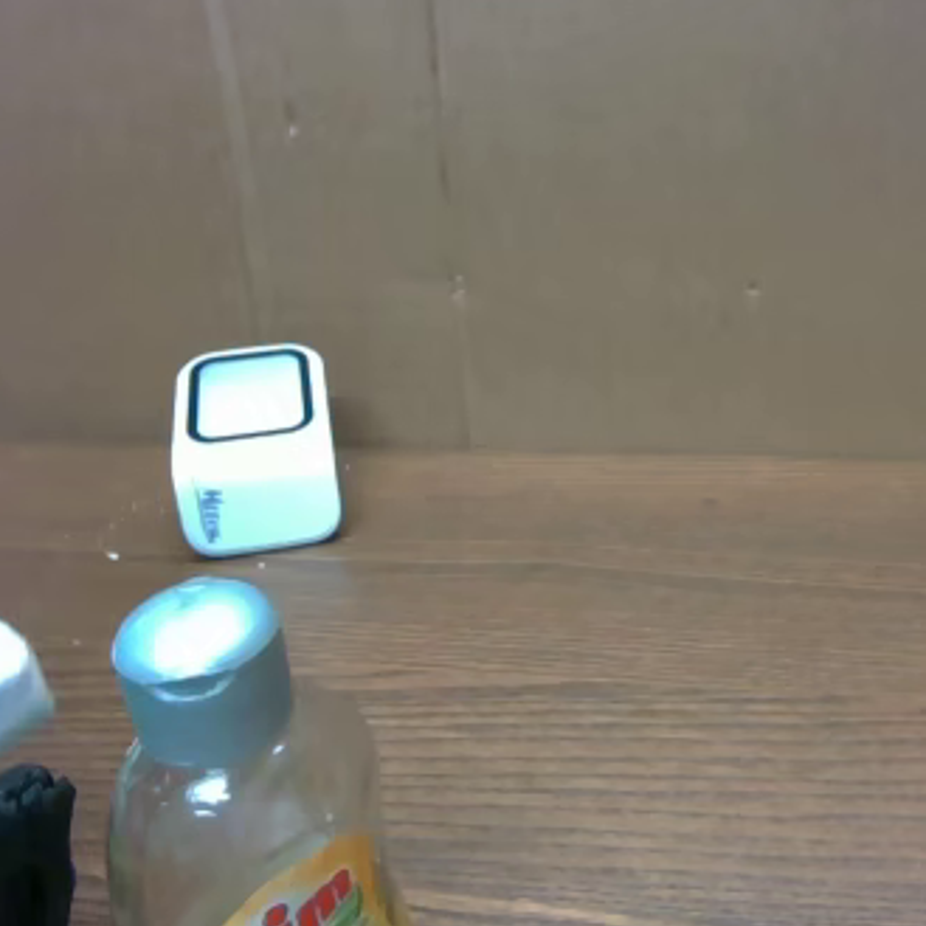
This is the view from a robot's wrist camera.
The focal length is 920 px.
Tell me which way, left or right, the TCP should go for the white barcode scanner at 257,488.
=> The white barcode scanner at 257,488 lies to the gripper's left.
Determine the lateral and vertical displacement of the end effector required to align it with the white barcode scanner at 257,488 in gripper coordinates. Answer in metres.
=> The alignment correction needed for the white barcode scanner at 257,488 in the tool frame is 0.168 m left and 0.143 m down.
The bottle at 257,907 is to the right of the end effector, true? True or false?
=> false
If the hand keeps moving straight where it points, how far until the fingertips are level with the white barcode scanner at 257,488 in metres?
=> In the pointing direction, the distance still to close between the jaws and the white barcode scanner at 257,488 is 0.391 m.
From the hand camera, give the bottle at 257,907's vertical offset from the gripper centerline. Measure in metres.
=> According to the wrist camera, the bottle at 257,907 sits relative to the claw's center line at 0.079 m down.
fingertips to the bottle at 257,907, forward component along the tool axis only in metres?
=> Ignoring sideways offset, the bottle at 257,907 is ahead of the fingertips along the gripper's axis by 0.056 m.
